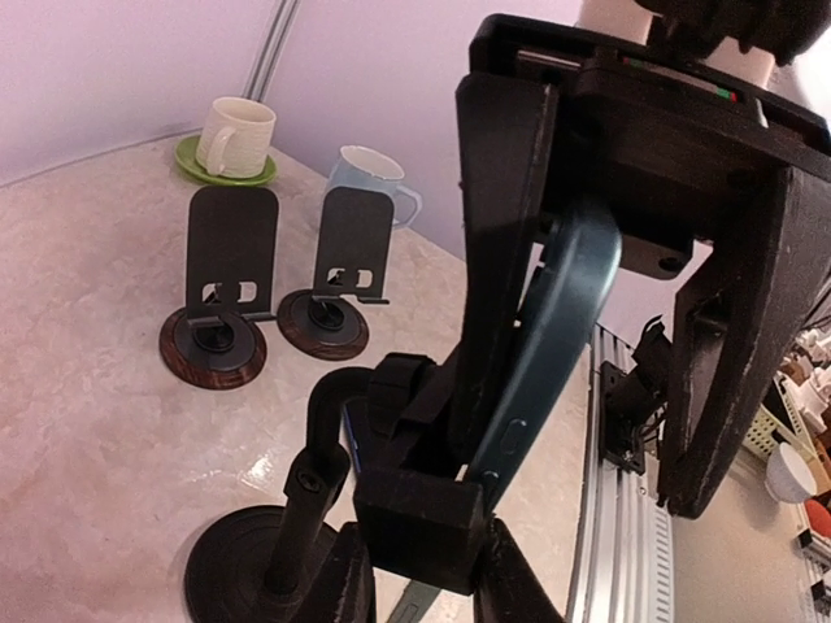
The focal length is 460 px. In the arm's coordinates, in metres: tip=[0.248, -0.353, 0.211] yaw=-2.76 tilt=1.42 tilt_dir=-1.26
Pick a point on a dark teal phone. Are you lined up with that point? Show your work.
Dark teal phone: pixel (552, 325)
Where the gripper would land if it went straight down: (422, 539)
Offset right in the image ≈ -0.002 m
Offset up in the image ≈ 0.014 m
Image right, in the arm's axes = (cos(yaw), sin(yaw)) = (cos(-2.76), sin(-2.76)) = (-0.928, -0.372)
Image up, in the arm's axes = (-sin(yaw), cos(yaw)) = (0.372, -0.928)
Move = offset right * image right + offset up * image up = -0.002 * (-0.928, -0.372) + 0.014 * (0.372, -0.928) = (0.007, -0.012) m
Target = tip + move = (0.248, -0.353) + (0.007, -0.012) = (0.255, -0.365) m
Length of the move = sqrt(0.007^2 + (-0.012)^2) = 0.014 m
Lined up (within 0.02 m)? 0.014 < 0.02, so yes
